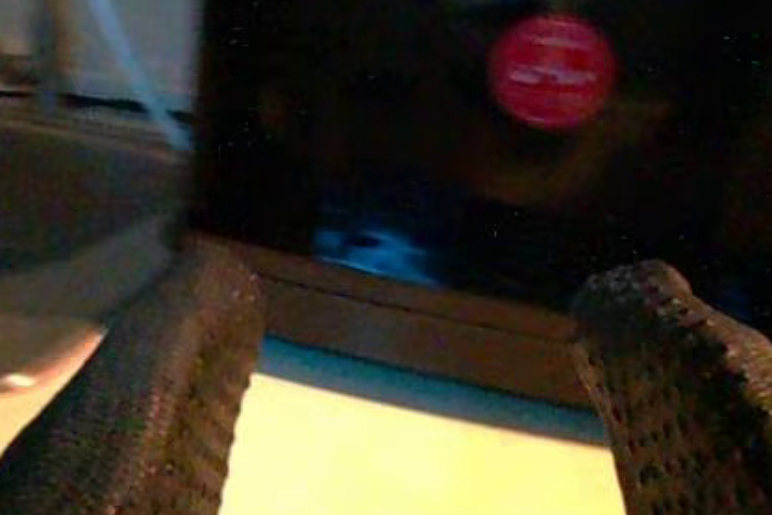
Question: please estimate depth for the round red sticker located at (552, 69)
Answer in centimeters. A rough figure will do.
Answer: 30 cm.

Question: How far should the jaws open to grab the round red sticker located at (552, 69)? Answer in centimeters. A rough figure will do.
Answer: 5 cm.

